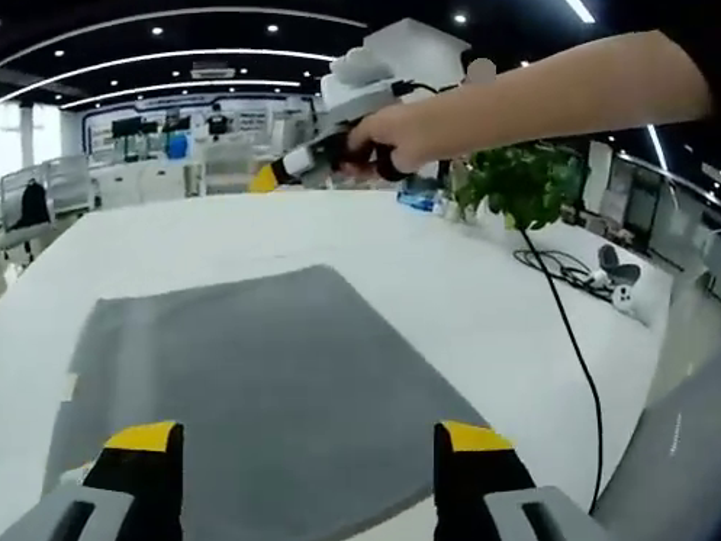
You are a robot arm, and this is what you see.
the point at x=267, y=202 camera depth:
91.0 cm.
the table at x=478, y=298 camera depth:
47.9 cm.
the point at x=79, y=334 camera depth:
25.4 cm.
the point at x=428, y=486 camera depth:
18.3 cm.
